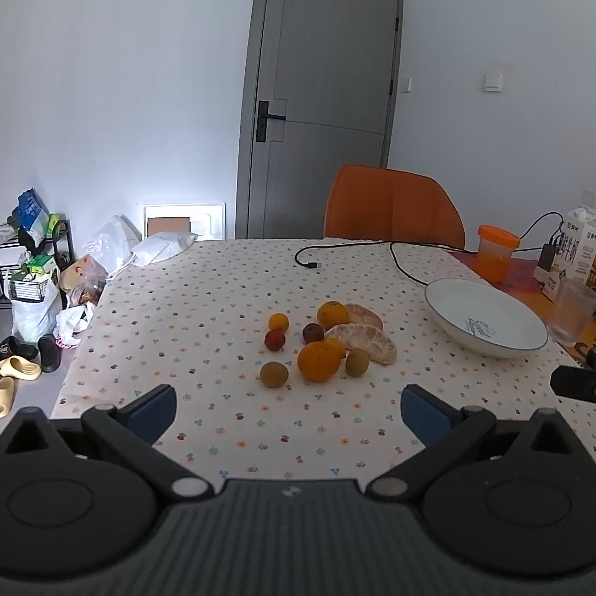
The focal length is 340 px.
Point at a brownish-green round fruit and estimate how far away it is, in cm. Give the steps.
Location: (275, 373)
Endpoints: (259, 374), (288, 374)
Size in pixels = 288 − 259 = 29 px
Actual size ≈ 2.8 cm
Depth = focal length × actual size ÷ size in pixels = 340 × 2.8 ÷ 29 = 32.8 cm
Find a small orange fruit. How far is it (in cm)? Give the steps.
Location: (331, 315)
Endpoints: (317, 319), (346, 309)
Size in pixels = √((346 − 317)² + (319 − 309)²) = 31 px
Actual size ≈ 3.9 cm
Depth = focal length × actual size ÷ size in pixels = 340 × 3.9 ÷ 31 = 42.8 cm
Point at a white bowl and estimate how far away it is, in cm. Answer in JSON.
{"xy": [478, 315], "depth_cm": 48.9}
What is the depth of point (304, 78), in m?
1.548
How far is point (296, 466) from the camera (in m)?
0.252
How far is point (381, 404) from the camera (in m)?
0.322
